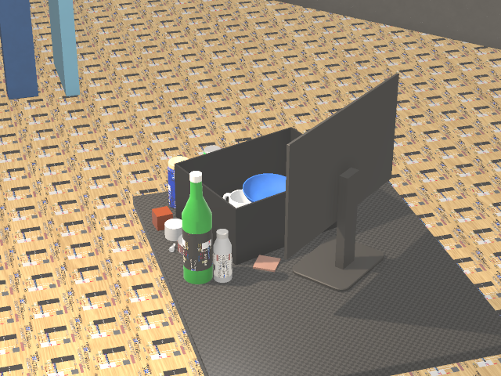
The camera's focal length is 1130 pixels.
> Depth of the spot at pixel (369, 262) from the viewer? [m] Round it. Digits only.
3.0
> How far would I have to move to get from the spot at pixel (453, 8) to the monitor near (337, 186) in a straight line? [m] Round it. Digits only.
3.7
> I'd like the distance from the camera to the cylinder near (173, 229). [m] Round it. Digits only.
3.1
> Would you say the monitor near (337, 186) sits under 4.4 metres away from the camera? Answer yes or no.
Yes.
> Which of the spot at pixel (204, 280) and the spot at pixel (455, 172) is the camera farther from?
spot at pixel (455, 172)
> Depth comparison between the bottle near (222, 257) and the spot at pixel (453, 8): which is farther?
spot at pixel (453, 8)
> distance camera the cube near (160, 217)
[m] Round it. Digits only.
3.1
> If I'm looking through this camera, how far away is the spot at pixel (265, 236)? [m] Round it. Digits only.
3.0
